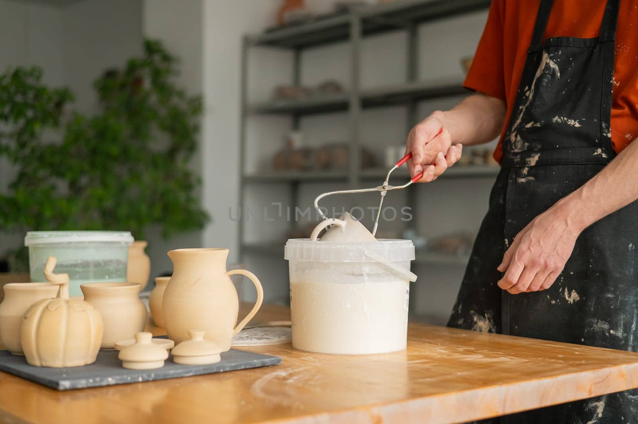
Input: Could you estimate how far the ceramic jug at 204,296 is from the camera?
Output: ~1.59 m
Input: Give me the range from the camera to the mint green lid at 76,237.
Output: ~2.01 m
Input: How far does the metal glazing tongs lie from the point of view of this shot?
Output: ~1.86 m
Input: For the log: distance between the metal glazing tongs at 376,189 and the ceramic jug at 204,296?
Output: ~0.42 m
